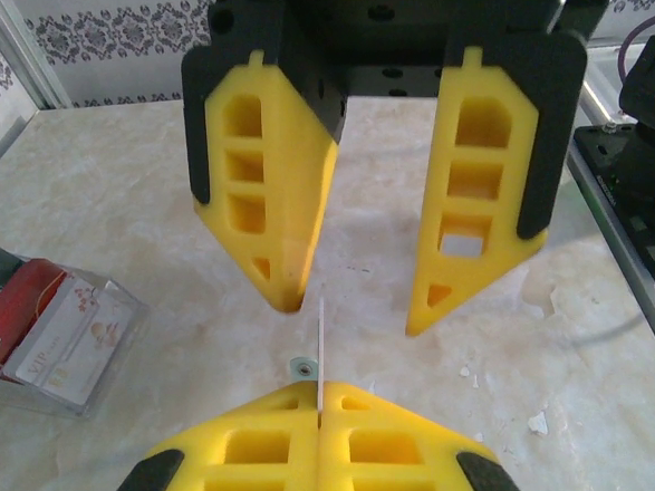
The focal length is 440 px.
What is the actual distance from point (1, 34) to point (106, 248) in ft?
1.392

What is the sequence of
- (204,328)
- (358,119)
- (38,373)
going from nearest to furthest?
(38,373) → (204,328) → (358,119)

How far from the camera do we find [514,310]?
14.16 inches

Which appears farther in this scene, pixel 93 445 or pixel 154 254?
pixel 154 254

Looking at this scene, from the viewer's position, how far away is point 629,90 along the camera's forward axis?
36.2cm

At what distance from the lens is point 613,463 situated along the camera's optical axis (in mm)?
281

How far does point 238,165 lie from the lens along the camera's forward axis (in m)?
0.113

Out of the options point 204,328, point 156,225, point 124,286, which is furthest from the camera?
point 156,225

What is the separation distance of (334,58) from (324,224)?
308 millimetres

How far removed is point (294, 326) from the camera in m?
0.368

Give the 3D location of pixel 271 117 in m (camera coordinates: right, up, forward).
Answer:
(-0.013, 0.030, 0.103)

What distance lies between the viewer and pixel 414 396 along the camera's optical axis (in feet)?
1.054

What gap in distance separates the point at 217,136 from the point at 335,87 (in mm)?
54

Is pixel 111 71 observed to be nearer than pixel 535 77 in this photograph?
No

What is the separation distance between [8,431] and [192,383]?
0.474ft

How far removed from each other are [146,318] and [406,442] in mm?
362

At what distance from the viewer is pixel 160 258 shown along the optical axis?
43.3cm

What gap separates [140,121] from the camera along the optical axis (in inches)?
23.91

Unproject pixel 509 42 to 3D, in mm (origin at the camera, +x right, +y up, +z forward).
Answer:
(35, 39, 84)

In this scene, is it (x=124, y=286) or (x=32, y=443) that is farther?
(x=124, y=286)

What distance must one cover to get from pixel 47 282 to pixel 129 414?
12.8cm

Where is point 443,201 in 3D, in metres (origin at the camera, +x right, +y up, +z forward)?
(0.025, 0.009, 0.095)

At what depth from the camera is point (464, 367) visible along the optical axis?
13.07 inches
